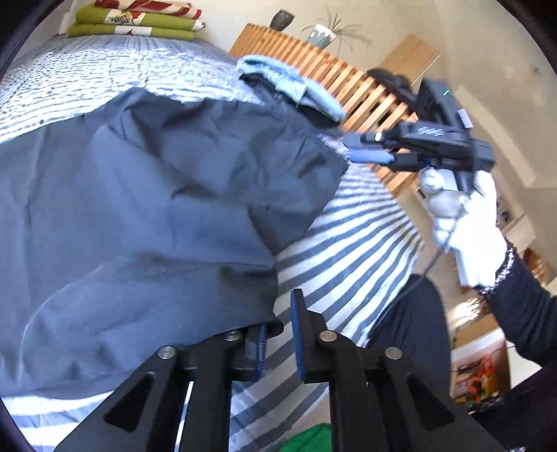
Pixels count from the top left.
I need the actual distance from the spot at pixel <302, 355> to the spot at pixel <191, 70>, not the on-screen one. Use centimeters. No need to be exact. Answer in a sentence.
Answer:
The spot at pixel <302, 355> and the spot at pixel <191, 70> are 68 centimeters apart.
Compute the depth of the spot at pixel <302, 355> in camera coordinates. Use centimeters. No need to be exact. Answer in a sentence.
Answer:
The range from the camera to the spot at pixel <302, 355> is 7 centimeters.
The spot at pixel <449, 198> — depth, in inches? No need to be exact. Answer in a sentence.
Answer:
Along the camera's viewing axis, the spot at pixel <449, 198> is 6 inches out.
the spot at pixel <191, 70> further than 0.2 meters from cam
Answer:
Yes.
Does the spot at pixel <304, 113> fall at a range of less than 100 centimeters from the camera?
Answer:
Yes.
